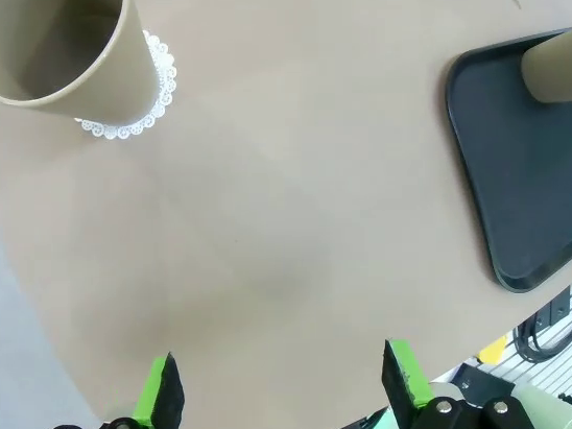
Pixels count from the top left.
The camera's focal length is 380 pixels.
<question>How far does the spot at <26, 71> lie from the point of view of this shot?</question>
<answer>I'd say 7.2 inches.</answer>
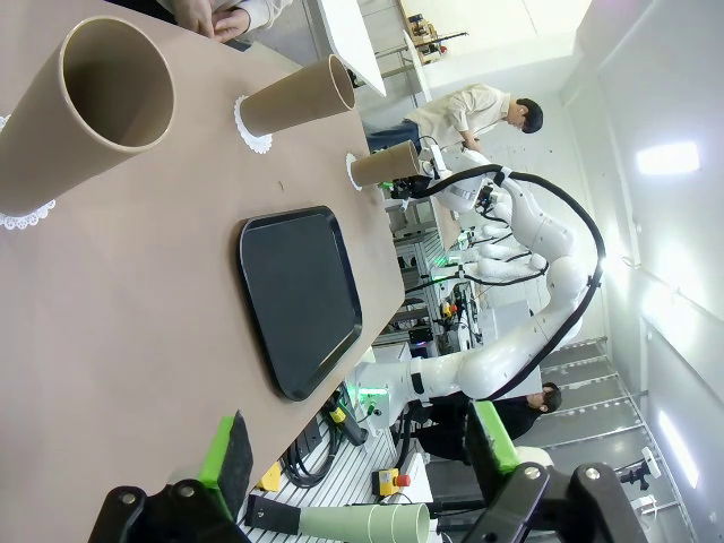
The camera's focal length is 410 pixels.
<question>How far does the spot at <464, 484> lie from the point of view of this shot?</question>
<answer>I'd say 126.2 inches.</answer>
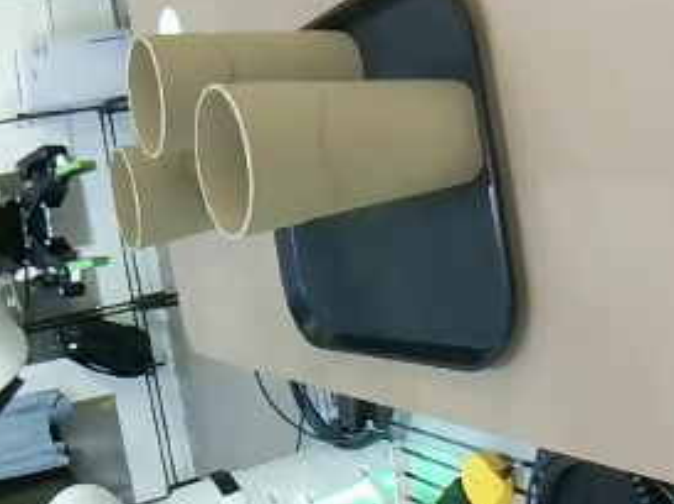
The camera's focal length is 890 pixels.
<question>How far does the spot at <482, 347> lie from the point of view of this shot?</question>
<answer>I'd say 22.7 inches.</answer>
